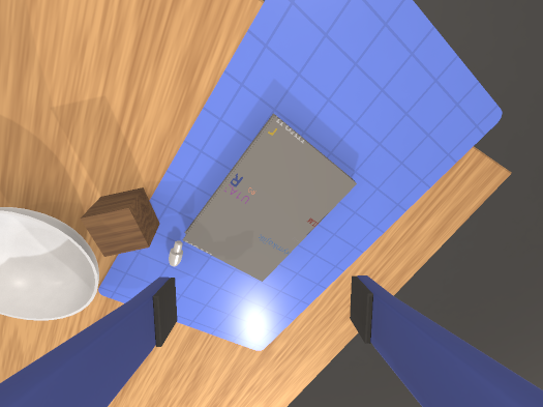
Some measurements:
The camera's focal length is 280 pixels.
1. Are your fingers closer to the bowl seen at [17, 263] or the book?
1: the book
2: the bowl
1
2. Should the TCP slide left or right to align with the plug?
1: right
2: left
2
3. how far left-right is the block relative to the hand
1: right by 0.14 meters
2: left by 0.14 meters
2
